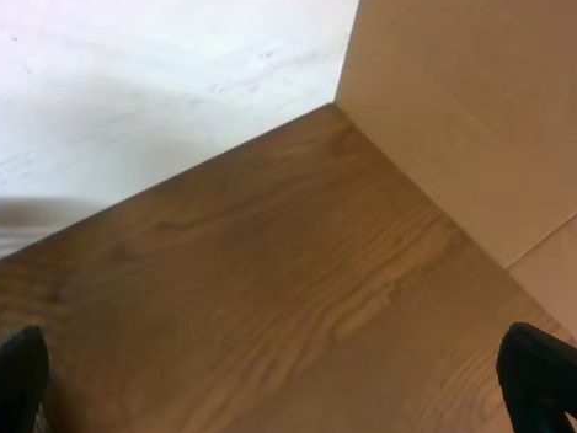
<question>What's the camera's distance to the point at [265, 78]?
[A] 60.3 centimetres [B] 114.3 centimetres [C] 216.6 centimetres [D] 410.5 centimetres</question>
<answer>A</answer>
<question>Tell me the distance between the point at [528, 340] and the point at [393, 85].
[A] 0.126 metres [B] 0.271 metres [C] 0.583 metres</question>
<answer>C</answer>
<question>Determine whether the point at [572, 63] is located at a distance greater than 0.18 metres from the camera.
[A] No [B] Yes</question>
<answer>B</answer>
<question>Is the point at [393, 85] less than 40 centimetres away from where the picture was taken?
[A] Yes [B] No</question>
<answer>B</answer>
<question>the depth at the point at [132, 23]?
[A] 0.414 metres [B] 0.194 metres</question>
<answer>A</answer>
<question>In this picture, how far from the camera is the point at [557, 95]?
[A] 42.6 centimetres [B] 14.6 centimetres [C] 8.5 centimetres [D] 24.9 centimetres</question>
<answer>A</answer>
